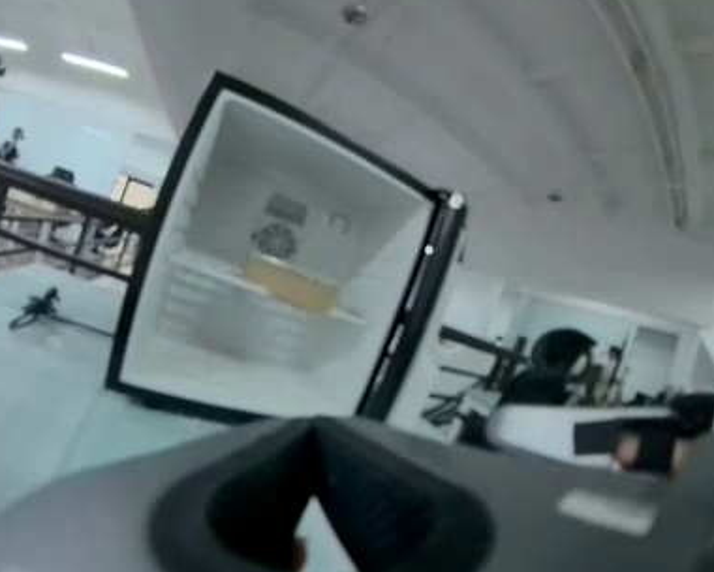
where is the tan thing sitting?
it's on the shelf inside the open fridge.
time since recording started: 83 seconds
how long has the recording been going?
83 seconds
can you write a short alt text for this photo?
a tilted, slightly blurry gripper view of an open mini fridge with a tan item inside.
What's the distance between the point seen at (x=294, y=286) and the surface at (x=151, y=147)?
roughly 15.5 feet
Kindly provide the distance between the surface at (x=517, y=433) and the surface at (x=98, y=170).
roughly 17.0 feet
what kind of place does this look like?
it looks like a big indoor workspace or lab with a pale ceiling and equipment in the background.
